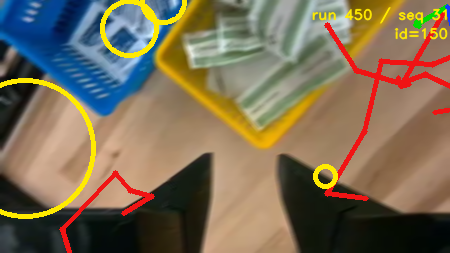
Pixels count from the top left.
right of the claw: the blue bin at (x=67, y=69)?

no

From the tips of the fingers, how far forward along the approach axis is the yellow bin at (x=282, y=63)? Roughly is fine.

3 inches

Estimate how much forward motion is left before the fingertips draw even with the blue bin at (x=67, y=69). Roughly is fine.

4 inches

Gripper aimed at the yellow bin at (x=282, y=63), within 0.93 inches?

no

